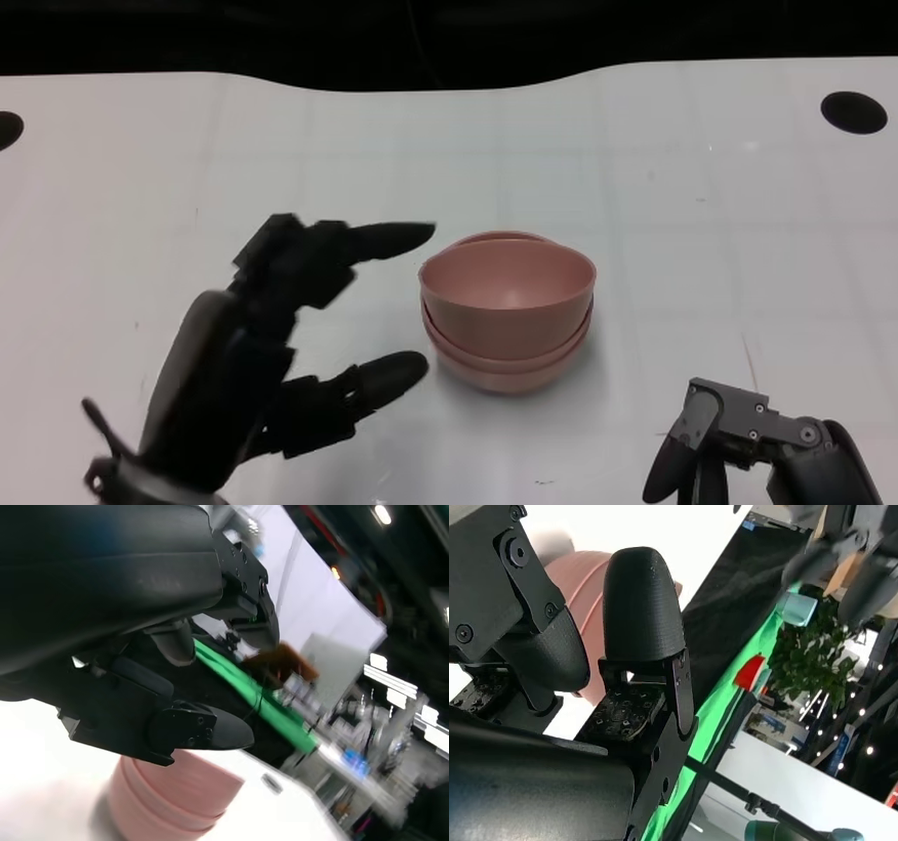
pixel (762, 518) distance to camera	111 centimeters.
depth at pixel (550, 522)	31 centimeters.
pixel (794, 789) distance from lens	171 centimeters.
